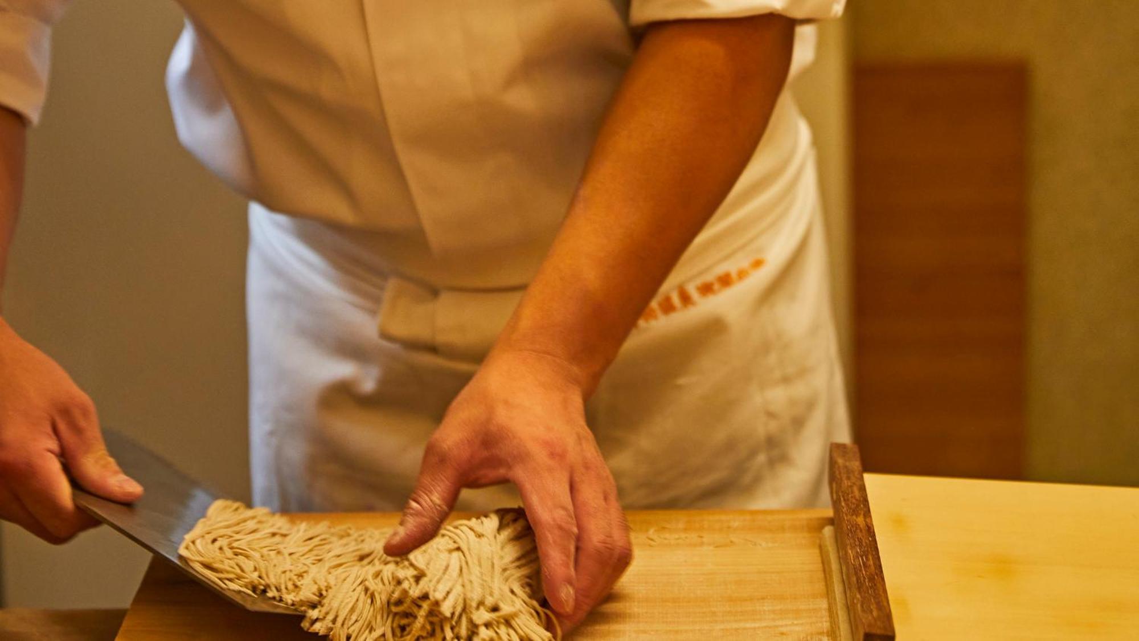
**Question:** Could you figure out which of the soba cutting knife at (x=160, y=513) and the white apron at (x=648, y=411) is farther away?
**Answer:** The white apron

